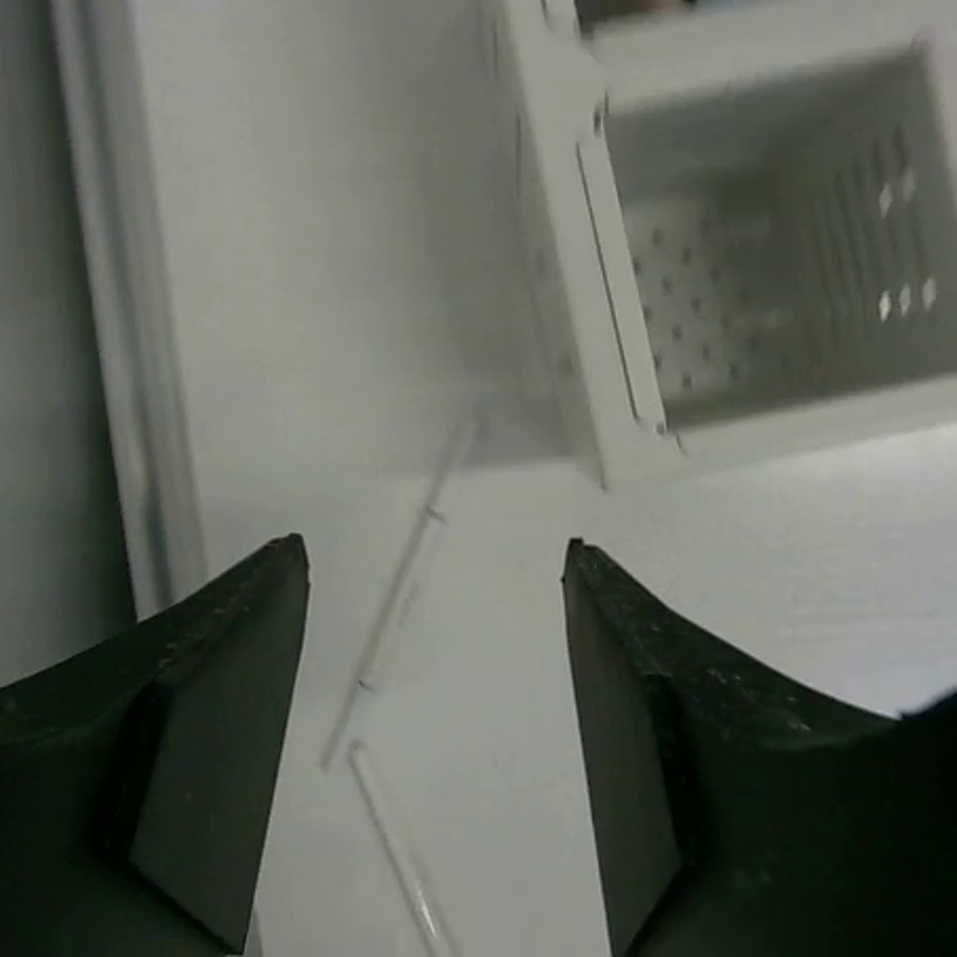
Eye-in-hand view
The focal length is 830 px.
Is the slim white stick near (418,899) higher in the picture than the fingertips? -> No.
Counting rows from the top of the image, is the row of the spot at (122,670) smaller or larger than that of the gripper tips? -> The row number is larger for the spot at (122,670).
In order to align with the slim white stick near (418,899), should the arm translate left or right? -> Left, that's it.
